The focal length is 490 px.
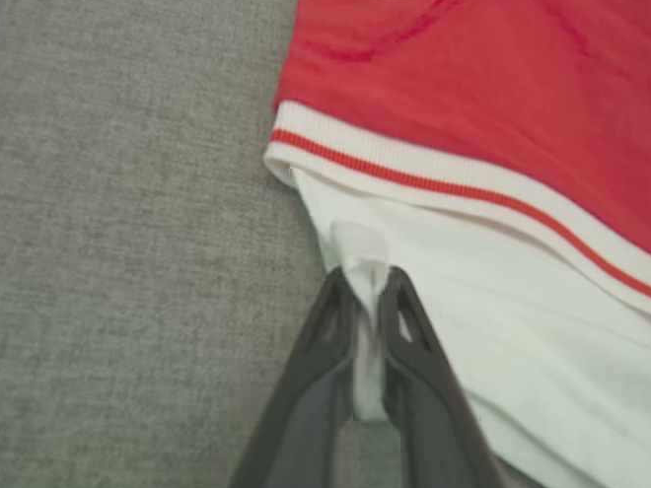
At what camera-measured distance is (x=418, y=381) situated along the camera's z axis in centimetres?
7.3

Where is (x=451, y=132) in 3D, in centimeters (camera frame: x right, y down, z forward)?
(3.3, -3.0, 12.6)

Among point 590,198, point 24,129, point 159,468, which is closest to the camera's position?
point 159,468

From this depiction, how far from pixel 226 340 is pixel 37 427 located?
0.035 metres

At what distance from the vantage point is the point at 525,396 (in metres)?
0.103

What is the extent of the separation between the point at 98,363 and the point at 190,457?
0.025 metres

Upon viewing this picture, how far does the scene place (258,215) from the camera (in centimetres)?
11.1

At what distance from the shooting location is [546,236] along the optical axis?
0.396ft

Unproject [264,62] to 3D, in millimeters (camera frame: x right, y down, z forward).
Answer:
(-16, -50, 134)

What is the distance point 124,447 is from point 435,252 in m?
0.077

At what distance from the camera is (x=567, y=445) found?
0.330 feet

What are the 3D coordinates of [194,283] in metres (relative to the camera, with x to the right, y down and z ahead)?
(-0.027, 0.008, 0.101)

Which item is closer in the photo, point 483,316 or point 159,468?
point 159,468

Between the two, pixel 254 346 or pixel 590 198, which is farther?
pixel 590 198

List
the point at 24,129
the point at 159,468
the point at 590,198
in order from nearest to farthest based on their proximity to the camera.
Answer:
the point at 159,468, the point at 24,129, the point at 590,198

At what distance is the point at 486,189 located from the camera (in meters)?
0.123

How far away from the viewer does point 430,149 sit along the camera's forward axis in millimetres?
124

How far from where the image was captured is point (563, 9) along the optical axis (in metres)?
0.148

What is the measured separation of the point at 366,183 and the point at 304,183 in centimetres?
1.6

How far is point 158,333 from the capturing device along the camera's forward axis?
0.312 feet

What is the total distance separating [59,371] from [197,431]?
2.7cm

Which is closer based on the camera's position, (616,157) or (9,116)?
(9,116)

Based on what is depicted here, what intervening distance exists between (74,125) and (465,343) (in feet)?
0.330
